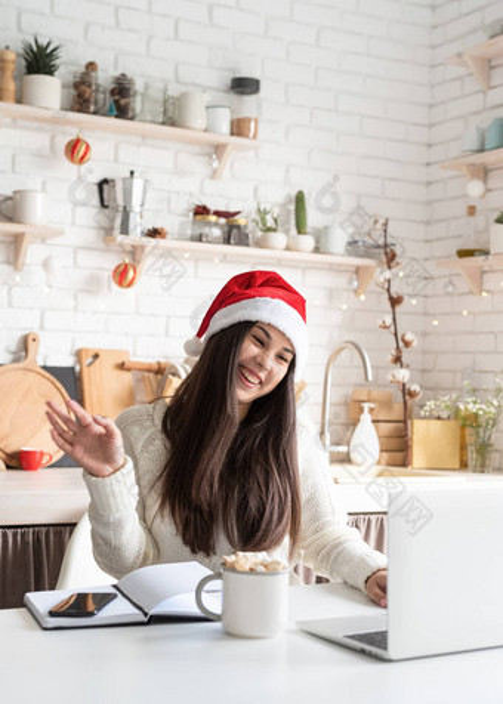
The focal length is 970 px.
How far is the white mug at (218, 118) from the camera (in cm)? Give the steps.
Edges: (218, 105), (218, 134)
Actual size ≈ 11.0 cm
Apparent size = 134 - 105 = 29 px
Distance from the camera = focal length · actual size / apparent size = 970 · 11.0 / 29 = 367.9 cm
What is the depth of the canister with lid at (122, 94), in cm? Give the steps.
Edges: (123, 73), (123, 119)
Actual size ≈ 17.1 cm
Apparent size = 119 - 73 = 46 px
Distance from the camera = focal length · actual size / apparent size = 970 · 17.1 / 46 = 360.6 cm
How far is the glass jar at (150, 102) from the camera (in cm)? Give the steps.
Edges: (156, 81), (150, 123)
Actual size ≈ 16.3 cm
Apparent size = √((156 - 150)² + (123 - 81)²) = 42 px
Distance from the camera = focal length · actual size / apparent size = 970 · 16.3 / 42 = 376.5 cm
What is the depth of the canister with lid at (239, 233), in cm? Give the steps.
Edges: (238, 218), (238, 246)
Actual size ≈ 11.1 cm
Apparent size = 246 - 218 = 28 px
Distance from the camera = focal length · actual size / apparent size = 970 · 11.1 / 28 = 384.5 cm
